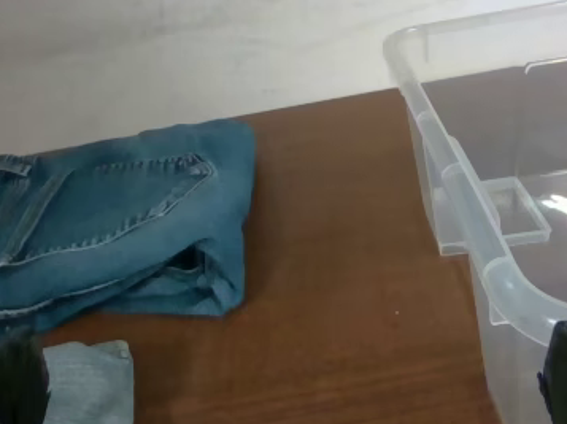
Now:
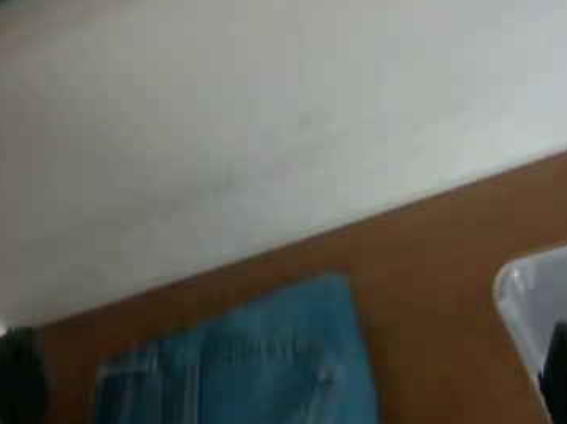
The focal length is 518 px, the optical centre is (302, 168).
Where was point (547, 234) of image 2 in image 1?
hidden
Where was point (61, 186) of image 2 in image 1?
out of view
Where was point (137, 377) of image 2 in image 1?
[4, 175]
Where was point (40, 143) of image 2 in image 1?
out of view
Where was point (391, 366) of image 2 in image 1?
[278, 199]
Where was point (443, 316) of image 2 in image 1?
[347, 166]
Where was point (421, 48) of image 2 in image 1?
out of view
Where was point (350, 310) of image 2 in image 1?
[248, 144]
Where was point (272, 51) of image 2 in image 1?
out of view
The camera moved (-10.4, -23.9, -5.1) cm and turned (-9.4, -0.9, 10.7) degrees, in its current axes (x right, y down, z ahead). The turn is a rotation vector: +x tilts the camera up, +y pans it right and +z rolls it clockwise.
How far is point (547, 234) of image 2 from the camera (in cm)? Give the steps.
In image 1: hidden, so can't triangulate
Estimated depth ≈ 55.0 cm
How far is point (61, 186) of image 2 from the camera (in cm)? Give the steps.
In image 1: out of view, so can't triangulate
Estimated depth ≈ 58.1 cm
